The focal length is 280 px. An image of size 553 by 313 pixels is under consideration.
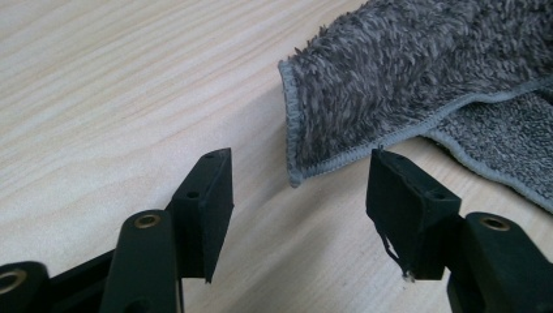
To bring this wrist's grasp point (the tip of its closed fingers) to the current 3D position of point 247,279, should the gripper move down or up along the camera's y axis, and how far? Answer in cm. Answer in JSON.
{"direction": "down", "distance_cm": 4.1}

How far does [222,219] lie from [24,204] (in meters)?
0.089

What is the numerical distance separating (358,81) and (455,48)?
0.085 meters

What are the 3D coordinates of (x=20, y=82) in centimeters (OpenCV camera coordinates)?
(-12.5, -3.6, 13.7)

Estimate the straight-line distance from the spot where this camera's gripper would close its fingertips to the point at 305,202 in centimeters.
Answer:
2.1

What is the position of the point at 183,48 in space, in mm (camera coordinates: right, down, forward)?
(-53, -61, 159)

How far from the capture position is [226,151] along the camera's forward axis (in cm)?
9.6

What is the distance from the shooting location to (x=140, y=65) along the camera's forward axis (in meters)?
0.150

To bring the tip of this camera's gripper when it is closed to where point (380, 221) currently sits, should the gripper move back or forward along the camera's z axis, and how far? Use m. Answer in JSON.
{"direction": "back", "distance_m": 0.025}

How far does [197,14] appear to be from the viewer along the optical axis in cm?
17.3

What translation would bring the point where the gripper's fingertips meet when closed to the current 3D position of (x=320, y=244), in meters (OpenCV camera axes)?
(0.009, 0.030, 0.008)

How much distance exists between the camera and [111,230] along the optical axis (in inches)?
4.46

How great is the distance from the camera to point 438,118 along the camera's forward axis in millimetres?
142

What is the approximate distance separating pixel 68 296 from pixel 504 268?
0.291ft

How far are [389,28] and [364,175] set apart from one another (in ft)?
0.238

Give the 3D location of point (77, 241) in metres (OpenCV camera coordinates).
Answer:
(-0.078, 0.033, 0.110)

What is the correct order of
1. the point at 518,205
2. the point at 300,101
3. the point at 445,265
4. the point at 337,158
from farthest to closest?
the point at 518,205 > the point at 337,158 > the point at 300,101 > the point at 445,265

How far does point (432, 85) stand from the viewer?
0.503 ft

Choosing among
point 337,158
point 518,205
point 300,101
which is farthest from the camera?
point 518,205

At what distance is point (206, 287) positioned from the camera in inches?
4.28

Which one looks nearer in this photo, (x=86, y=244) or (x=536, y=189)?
(x=86, y=244)

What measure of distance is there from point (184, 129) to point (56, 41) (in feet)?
0.292

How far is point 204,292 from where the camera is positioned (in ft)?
0.354

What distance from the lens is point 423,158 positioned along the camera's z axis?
14.2cm

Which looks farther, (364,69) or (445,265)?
(364,69)

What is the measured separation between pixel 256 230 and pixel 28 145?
10.7 cm

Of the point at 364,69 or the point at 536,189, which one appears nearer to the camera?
the point at 364,69
